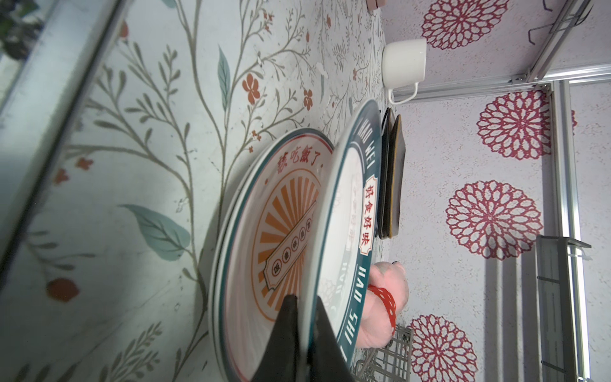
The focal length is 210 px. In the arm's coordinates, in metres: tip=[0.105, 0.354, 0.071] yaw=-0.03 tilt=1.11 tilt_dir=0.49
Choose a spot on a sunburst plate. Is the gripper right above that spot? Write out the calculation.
Sunburst plate: at (284, 212)
Going straight down, the gripper lands at: (239, 288)
Offset right in the image ≈ 0.048 m
Offset up in the image ≈ 0.031 m
Image right, in the arm's axes = (cos(yaw), sin(yaw)) = (cos(-0.03), sin(-0.03)) = (1.000, -0.030)
Image up, in the arm's axes = (-sin(yaw), cos(yaw)) = (0.030, 1.000)
Move = offset right · image right + offset up · image up = 0.048 · (1.000, -0.030) + 0.031 · (0.030, 1.000) = (0.049, 0.030) m
New position = tip + move = (0.105, 0.354) + (0.049, 0.030) = (0.154, 0.384) m
Distance to move = √(0.049² + 0.030²) = 0.057 m
Lined up (within 0.02 m)? 0.057 ≥ 0.02, so no
